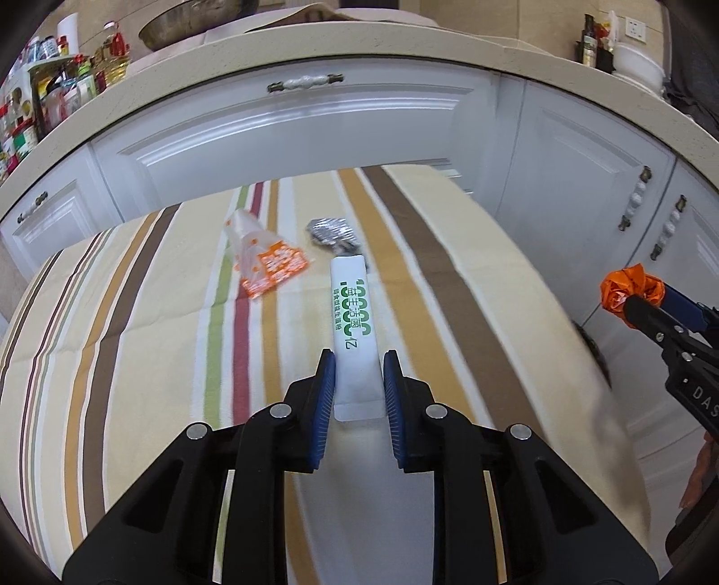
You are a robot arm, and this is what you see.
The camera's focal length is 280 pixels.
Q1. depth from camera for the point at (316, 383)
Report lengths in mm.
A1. Maybe 94 millimetres.

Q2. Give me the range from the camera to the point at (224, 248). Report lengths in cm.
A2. I'd estimate 23.9 centimetres.

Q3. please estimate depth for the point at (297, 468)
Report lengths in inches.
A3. Estimated at 2.5 inches.

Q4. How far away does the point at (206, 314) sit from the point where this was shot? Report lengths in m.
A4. 0.184 metres, roughly.

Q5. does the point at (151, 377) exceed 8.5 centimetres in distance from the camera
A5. Yes

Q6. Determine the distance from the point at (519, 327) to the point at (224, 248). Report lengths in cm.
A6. Just about 25.8 centimetres.

